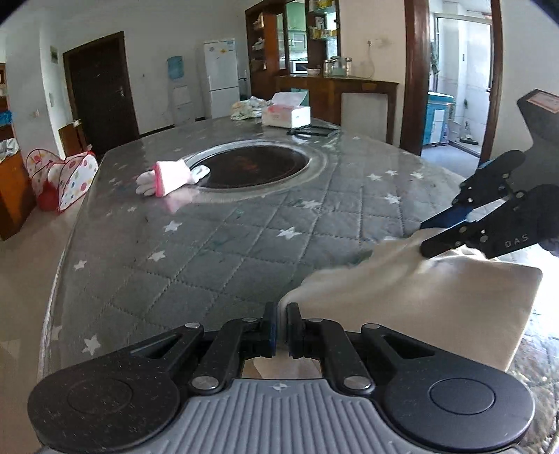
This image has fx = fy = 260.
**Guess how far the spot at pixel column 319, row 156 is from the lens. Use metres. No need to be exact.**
Approximately 0.49 metres

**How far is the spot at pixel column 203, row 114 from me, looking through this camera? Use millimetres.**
Approximately 3701 millimetres

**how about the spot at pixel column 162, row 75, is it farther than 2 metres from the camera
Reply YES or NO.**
YES

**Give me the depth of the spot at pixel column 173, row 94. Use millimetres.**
Approximately 3339 millimetres

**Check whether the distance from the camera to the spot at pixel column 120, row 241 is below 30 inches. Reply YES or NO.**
YES

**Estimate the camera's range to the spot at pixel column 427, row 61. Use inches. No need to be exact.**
Approximately 62 inches

